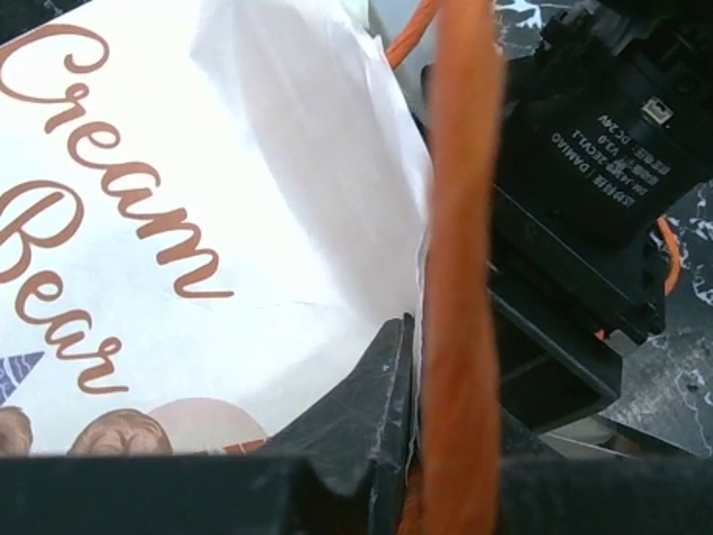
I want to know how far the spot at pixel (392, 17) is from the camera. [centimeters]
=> Around 19.7cm.
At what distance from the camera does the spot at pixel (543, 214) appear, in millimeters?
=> Around 185mm.
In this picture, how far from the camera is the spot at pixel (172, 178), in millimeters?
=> Around 197mm.
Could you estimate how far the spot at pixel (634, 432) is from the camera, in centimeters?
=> Around 29.0cm.
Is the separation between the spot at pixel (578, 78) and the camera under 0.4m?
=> Yes.
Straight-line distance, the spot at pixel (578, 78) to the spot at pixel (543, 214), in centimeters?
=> Around 3.8cm.
